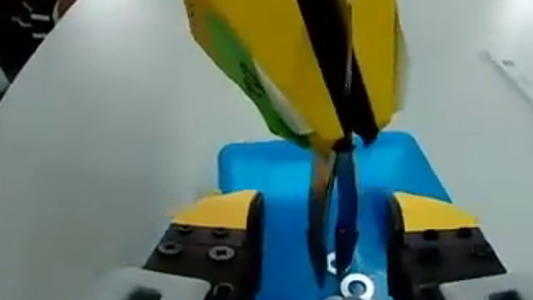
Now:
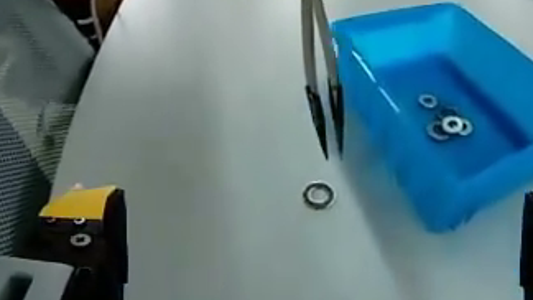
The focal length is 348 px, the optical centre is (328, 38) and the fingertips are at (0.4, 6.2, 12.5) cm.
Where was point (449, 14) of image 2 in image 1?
[400, 147]
